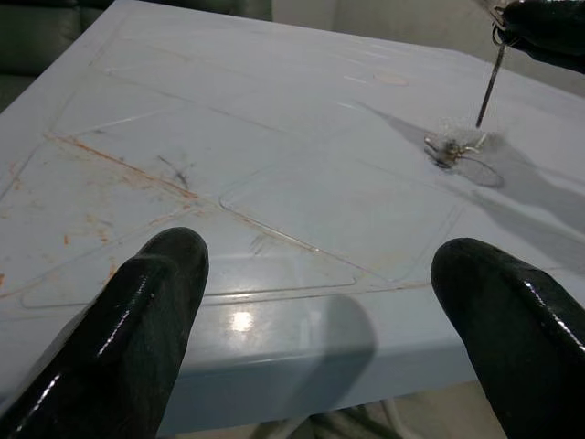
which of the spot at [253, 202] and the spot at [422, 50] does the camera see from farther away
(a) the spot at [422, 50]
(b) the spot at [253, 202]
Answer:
a
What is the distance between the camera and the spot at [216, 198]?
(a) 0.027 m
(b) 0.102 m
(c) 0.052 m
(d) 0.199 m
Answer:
d
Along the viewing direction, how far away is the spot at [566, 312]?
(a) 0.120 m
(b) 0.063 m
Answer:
b
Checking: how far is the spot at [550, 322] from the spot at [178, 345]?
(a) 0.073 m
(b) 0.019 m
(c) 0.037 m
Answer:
a
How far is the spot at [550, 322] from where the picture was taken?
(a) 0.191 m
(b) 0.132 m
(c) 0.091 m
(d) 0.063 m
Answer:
d
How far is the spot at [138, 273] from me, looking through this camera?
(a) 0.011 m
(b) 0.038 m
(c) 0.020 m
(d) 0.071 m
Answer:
d
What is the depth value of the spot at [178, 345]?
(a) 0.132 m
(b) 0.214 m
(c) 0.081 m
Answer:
c
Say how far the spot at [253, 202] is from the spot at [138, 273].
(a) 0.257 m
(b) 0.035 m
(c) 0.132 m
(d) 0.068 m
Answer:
c
